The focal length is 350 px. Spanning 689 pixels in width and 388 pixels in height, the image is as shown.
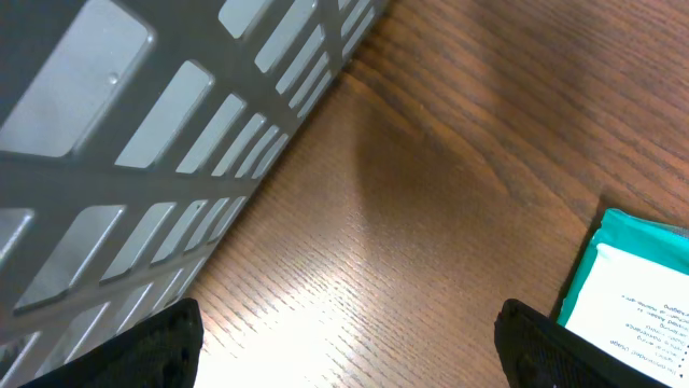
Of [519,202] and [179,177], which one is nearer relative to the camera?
[179,177]

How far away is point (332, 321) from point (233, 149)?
122 mm

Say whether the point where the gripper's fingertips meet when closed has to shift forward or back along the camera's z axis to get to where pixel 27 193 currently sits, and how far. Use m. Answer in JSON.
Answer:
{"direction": "back", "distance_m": 0.023}

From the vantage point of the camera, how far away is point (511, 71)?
0.677 feet

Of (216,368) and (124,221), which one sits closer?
(124,221)

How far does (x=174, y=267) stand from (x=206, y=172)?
0.197 feet

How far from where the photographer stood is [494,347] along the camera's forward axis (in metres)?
0.20

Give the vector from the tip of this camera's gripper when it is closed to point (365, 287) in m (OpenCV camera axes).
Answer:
(0.012, 0.021, 0.113)

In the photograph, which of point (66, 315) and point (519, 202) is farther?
point (519, 202)

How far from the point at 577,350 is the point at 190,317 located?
0.288 ft

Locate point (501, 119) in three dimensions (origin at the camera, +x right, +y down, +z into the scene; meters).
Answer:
(0.091, -0.045, 0.205)

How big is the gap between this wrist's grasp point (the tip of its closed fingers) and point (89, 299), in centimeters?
8.9

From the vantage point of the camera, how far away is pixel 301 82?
16.0 cm

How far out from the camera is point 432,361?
7.93 inches

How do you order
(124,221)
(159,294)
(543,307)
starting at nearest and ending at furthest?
(124,221), (159,294), (543,307)

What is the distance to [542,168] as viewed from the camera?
7.90 inches

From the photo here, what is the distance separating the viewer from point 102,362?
6.1cm

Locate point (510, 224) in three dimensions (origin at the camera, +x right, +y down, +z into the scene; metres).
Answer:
(0.094, 0.017, 0.201)

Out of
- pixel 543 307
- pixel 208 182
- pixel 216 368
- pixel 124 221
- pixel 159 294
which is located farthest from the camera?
pixel 216 368

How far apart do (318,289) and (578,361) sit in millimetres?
163

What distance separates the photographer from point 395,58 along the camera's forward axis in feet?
0.70

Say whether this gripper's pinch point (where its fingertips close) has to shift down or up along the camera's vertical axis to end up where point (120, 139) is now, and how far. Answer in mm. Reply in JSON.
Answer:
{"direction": "up", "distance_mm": 47}

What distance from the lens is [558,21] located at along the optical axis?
20.5cm

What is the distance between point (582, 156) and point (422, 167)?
0.298ft

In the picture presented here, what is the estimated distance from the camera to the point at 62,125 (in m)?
0.23

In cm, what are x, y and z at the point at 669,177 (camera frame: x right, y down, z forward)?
(17.9, -1.0, 19.3)

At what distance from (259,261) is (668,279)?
223mm
